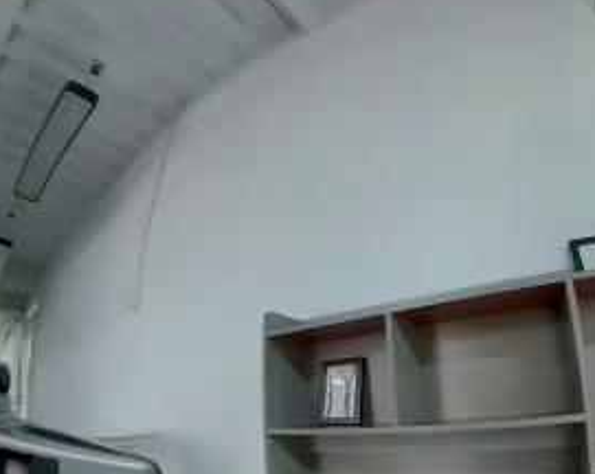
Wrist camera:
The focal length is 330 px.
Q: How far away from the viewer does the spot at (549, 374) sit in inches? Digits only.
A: 16.8
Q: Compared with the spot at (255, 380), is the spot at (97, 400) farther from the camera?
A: yes
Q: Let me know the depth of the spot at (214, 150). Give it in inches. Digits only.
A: 63.7
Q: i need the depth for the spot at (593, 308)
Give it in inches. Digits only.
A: 16.6
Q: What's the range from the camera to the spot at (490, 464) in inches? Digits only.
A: 16.5
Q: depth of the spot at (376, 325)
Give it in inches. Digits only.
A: 25.0
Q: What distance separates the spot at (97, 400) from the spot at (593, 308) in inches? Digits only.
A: 85.4
